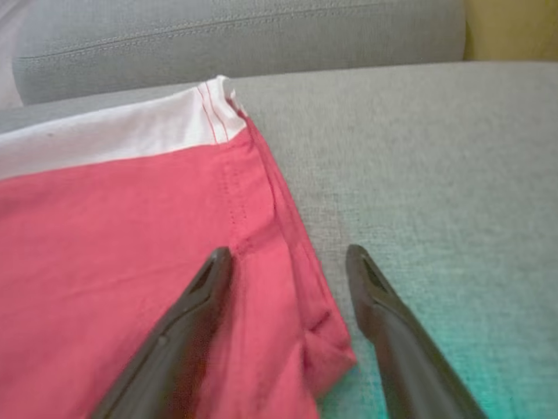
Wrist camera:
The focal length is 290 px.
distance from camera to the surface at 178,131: 187 mm
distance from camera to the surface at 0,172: 170 mm
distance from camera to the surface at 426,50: 314 mm
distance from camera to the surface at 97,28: 335 mm
